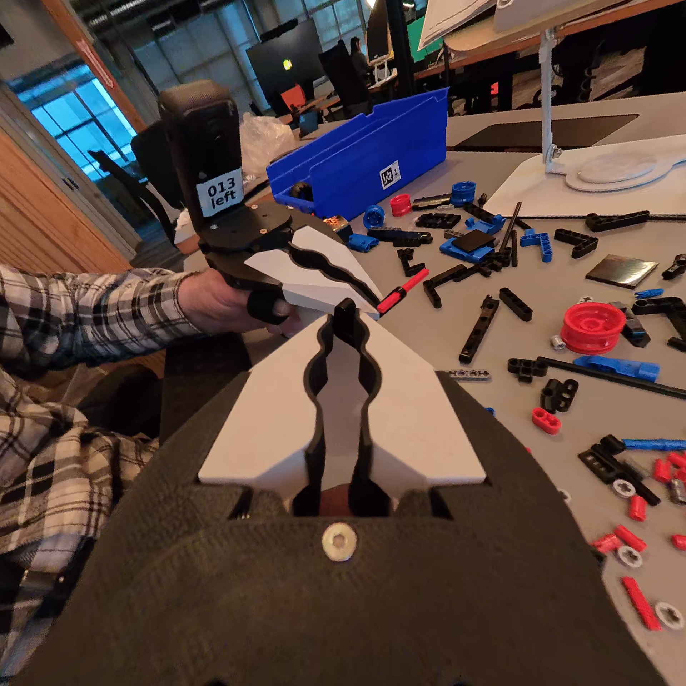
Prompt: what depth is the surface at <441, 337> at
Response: 24.9 cm

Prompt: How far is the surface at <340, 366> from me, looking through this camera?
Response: 26.7 cm

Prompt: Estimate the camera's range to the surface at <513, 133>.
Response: 50.7 cm

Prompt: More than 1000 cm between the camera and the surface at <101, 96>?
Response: no

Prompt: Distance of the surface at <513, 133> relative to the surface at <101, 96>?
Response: 675.6 cm

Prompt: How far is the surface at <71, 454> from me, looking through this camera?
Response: 20.8 cm

